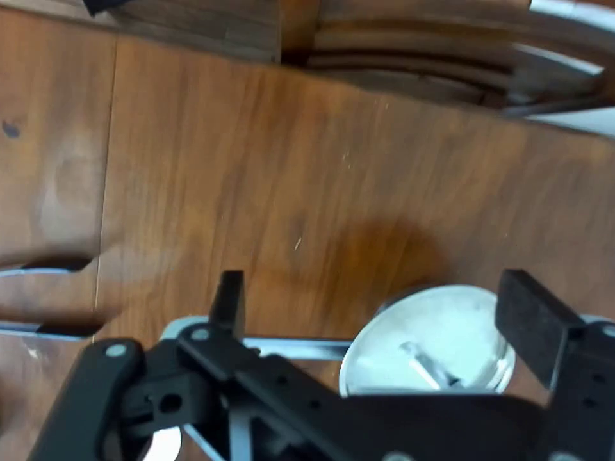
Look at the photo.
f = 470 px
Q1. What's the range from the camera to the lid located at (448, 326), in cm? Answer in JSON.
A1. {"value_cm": 45}

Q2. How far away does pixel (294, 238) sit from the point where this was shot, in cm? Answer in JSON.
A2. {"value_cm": 53}

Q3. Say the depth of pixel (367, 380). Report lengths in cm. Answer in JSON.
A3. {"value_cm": 47}

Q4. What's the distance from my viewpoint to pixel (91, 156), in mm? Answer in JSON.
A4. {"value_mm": 483}

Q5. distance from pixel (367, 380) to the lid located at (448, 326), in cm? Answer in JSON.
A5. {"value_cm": 10}

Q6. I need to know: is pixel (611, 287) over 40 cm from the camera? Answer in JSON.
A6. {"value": true}

